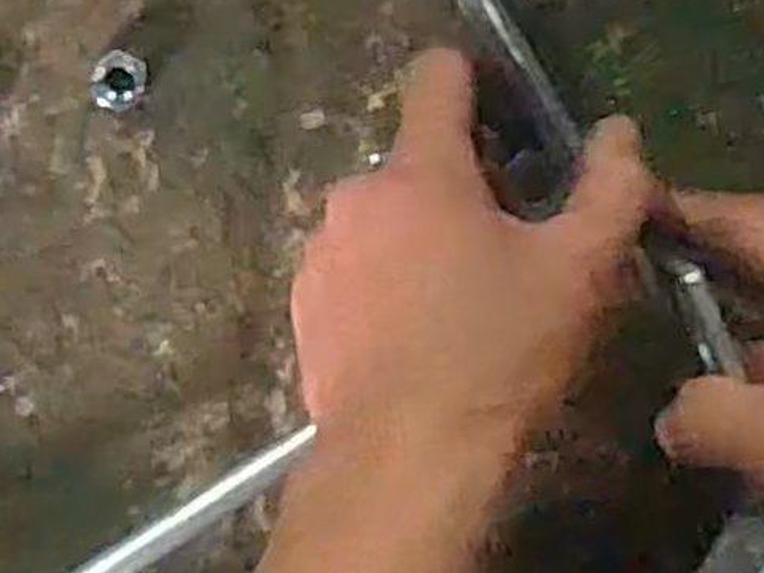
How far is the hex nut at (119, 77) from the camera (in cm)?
42.0
